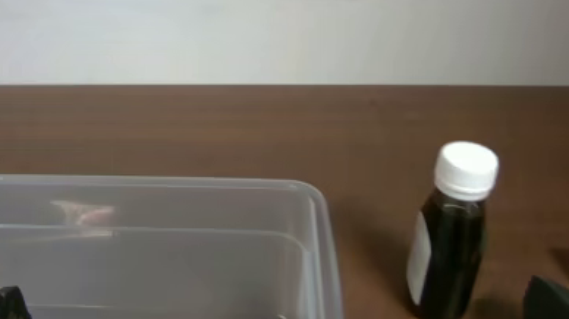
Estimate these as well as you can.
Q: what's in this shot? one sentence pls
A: A clear plastic bin and a dark bottle with a white cap and a pale label sit on a brown surface in front of a pale wall, with dark gripper tips at the lower edges.
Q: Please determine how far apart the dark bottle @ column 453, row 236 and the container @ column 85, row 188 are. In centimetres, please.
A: About 20.8 cm.
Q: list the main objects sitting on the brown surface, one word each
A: bin, bottle
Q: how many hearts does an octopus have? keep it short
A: three hearts
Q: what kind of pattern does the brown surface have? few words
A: faint wood grain
